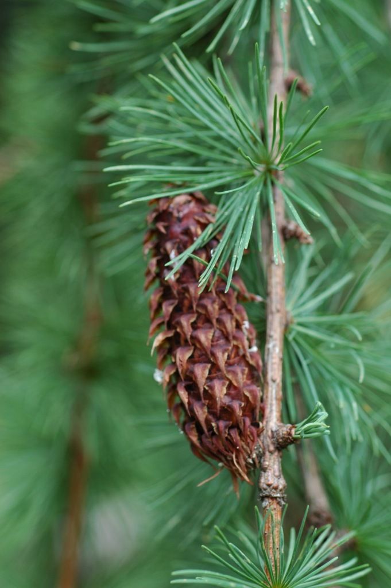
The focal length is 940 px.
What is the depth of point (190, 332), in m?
0.201
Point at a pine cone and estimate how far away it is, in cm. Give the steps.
Location: (203, 341)
Edges: (168, 200), (236, 480)
Size in the image = sqrt((236 - 168)^2 + (480 - 200)^2) = 288 px
Real size: about 6.2 cm
Depth = focal length * real size / size in the image = 940 * 6.2 / 288 = 20.2 cm
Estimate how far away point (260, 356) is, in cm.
20.9
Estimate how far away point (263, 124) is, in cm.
22.3
